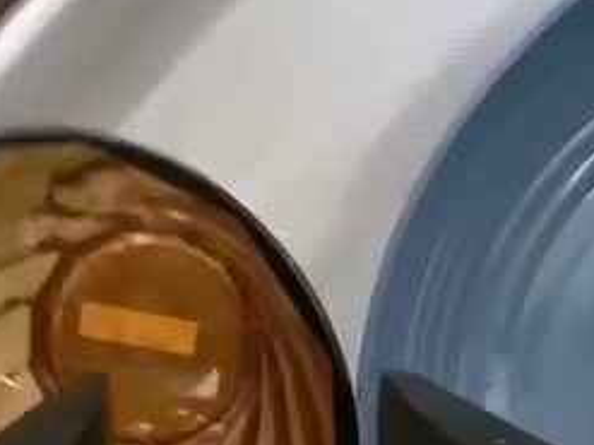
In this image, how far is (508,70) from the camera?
0.178 meters

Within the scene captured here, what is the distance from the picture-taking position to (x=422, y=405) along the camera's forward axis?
0.094m

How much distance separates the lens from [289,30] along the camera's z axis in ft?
0.679

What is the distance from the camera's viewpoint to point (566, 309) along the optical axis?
0.202 m

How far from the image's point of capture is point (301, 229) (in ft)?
0.673

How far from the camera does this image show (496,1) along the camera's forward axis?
0.210m

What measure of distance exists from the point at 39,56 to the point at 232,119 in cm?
5.2

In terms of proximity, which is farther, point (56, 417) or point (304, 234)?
point (304, 234)

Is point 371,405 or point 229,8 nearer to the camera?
point 371,405

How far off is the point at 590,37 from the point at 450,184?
4.6 centimetres

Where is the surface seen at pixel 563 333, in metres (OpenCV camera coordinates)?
(0.065, 0.028, 0.202)

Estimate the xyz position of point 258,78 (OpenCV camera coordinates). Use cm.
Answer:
(-1.1, -3.7, 20.6)

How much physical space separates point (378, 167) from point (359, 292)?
3.3 centimetres

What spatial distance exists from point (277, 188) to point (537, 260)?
6.6cm

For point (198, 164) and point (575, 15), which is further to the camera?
point (198, 164)

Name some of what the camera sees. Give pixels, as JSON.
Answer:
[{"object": "cup", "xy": [183, 369]}]

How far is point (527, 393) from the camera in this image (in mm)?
195

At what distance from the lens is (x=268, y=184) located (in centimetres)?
20.5
